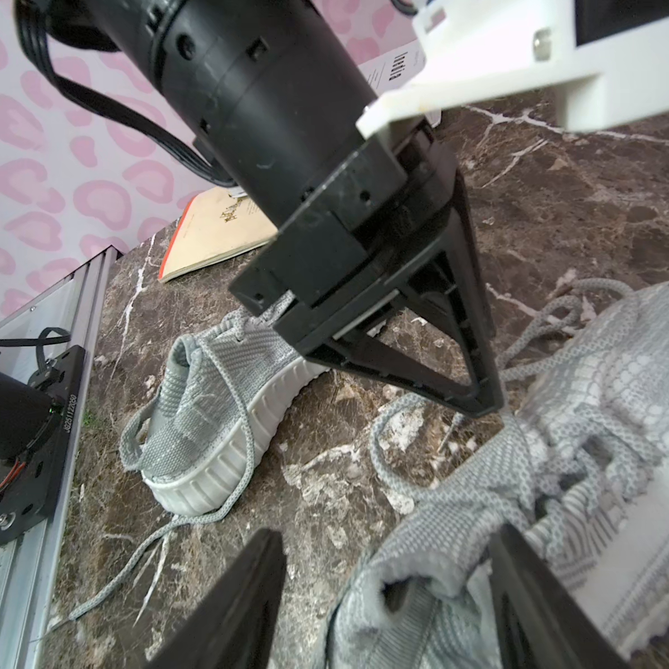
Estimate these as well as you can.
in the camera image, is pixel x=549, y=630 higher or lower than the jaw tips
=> lower
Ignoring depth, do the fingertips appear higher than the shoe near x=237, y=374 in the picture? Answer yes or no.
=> no
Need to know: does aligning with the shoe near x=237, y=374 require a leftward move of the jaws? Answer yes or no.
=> yes
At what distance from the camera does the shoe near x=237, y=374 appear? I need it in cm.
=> approximately 23.8 cm
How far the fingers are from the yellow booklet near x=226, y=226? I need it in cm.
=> approximately 44.1 cm
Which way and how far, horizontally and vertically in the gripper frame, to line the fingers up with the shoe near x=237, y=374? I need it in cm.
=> 9.2 cm to the left; 3.9 cm down
